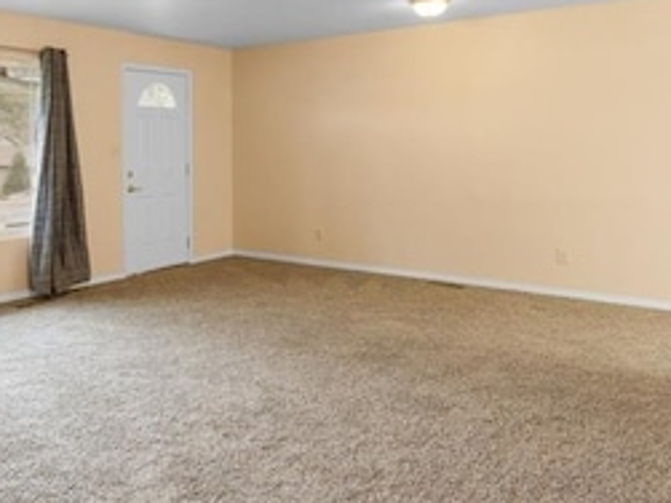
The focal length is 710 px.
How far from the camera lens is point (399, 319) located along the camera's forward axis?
5386 millimetres

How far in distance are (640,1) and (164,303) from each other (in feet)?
14.0

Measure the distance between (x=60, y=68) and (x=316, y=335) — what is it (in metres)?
2.97

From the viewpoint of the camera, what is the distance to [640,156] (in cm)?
590

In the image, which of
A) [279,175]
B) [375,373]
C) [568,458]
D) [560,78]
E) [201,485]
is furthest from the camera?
[279,175]

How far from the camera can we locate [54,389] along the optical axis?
3.60 meters

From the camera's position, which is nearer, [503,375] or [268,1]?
[503,375]

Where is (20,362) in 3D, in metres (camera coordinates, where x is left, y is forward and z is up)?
(1.83, 3.98, -0.64)

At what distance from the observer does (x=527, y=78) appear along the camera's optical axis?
6.22 metres

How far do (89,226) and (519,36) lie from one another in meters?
4.01

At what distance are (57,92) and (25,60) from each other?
380 millimetres

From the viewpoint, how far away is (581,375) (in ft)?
14.2

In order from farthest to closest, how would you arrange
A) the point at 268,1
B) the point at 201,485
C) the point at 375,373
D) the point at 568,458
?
the point at 268,1, the point at 375,373, the point at 568,458, the point at 201,485

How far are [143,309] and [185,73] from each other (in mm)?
2833

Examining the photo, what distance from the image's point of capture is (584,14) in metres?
5.92

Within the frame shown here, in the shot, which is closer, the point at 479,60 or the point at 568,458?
the point at 568,458

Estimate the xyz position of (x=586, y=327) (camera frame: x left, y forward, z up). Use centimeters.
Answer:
(-158, 537, -44)

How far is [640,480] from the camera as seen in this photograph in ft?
10.2

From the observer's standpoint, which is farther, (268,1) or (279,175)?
(279,175)

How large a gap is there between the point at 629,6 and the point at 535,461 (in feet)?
13.0

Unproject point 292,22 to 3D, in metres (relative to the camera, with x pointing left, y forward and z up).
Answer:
(0.39, 6.12, 2.02)

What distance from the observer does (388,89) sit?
6848mm

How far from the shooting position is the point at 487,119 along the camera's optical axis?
6.44 m
